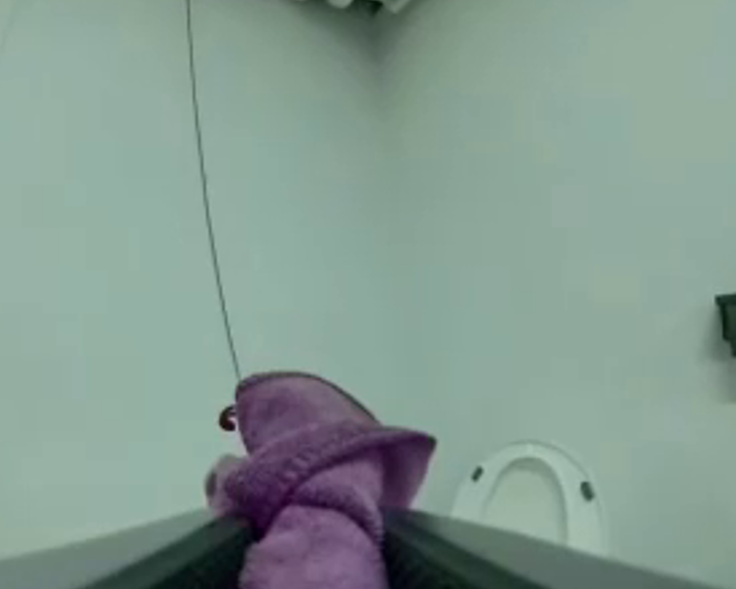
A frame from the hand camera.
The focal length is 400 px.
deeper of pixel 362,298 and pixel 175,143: Pixel 362,298
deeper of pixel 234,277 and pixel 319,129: Pixel 319,129
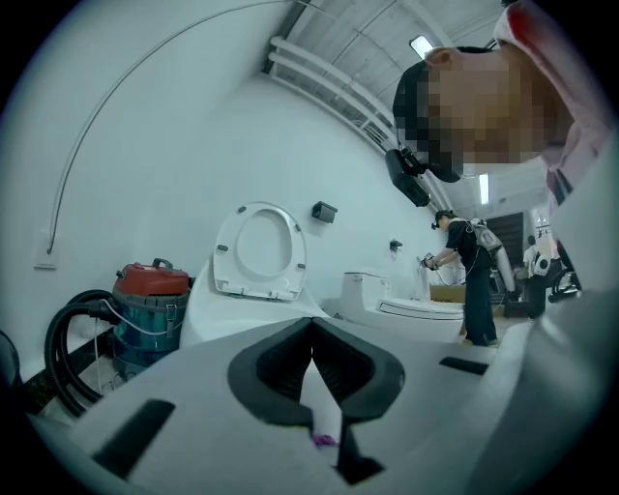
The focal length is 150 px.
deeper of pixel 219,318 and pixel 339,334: Pixel 219,318
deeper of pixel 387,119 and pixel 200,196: Pixel 387,119
